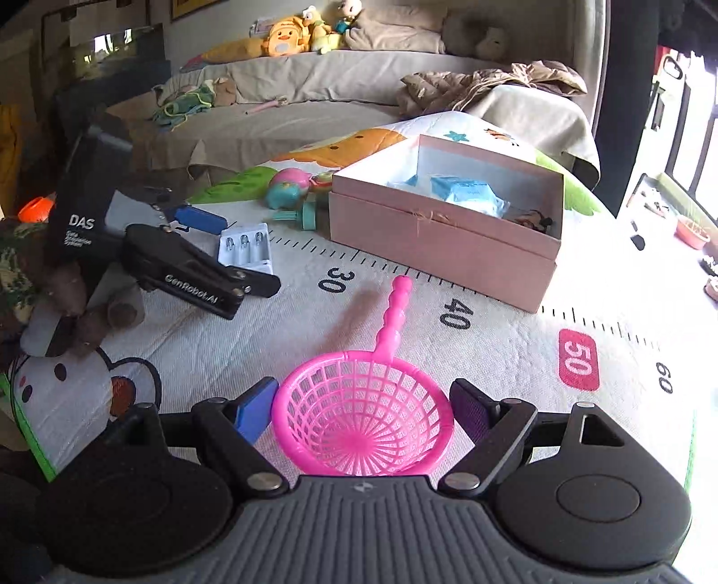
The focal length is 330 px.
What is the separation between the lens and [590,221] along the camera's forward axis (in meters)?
0.377

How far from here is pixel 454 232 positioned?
235mm

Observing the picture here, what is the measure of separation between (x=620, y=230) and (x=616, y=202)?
102.7cm

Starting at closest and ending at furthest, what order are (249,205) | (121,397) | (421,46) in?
(121,397), (249,205), (421,46)

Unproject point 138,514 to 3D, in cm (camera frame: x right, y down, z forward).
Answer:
(-3.8, 3.6, 3.9)

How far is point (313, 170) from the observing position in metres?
0.453

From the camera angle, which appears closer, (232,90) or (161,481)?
(161,481)

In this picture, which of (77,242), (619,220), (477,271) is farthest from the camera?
(619,220)

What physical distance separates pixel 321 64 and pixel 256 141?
2.250 ft

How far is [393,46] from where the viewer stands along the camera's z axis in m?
1.161

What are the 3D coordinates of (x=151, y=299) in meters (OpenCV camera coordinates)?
(-0.186, -0.002, 0.253)

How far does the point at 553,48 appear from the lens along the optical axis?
934 millimetres

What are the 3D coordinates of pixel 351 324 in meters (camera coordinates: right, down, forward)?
(-0.008, 0.015, 0.238)

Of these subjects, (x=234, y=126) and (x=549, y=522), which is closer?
(x=549, y=522)

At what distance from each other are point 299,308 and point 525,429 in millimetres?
198

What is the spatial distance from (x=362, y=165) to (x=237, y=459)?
285 millimetres

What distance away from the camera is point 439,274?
0.265m

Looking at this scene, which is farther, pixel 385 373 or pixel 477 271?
pixel 477 271

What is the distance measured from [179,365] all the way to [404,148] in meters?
0.320

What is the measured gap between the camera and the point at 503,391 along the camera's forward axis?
194 millimetres

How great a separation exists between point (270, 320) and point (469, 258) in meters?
0.154

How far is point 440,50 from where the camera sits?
3.669 feet

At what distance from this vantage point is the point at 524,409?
8.6cm
